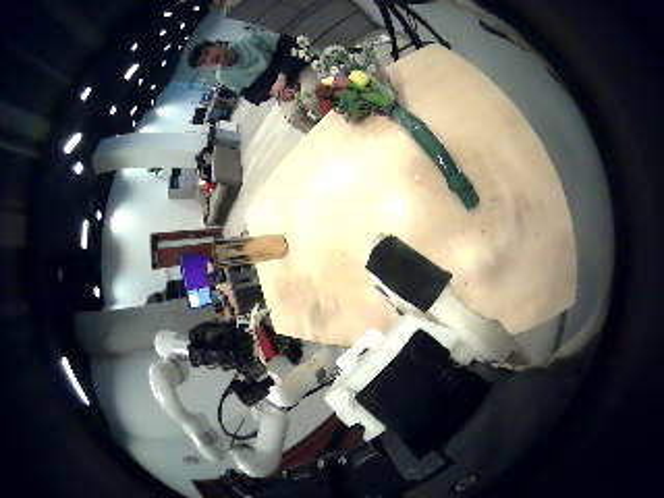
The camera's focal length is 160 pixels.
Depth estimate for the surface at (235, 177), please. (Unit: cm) About 253.7 cm from the camera.
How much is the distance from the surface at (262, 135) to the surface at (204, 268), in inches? Somewhere around 86.2 in.
